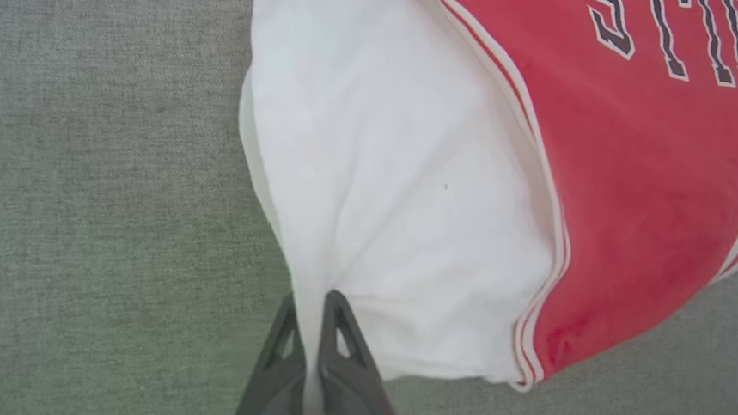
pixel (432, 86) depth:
158mm
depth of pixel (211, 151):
140mm
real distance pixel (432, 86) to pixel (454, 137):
20mm
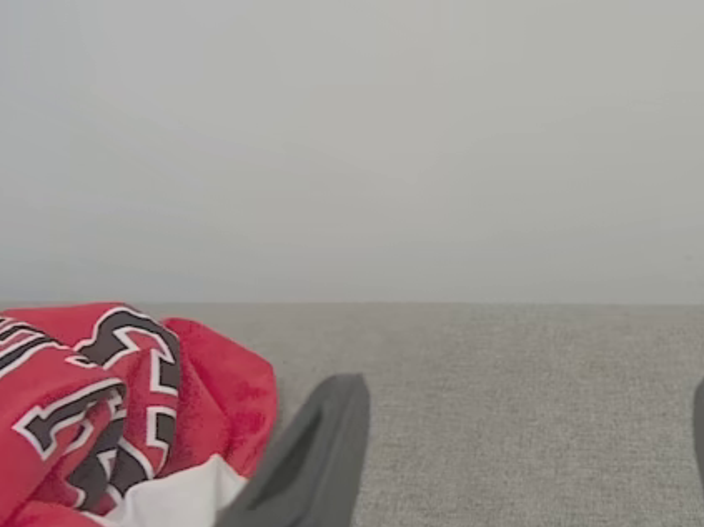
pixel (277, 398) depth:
378mm
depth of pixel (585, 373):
383mm
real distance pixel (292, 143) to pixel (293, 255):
92mm
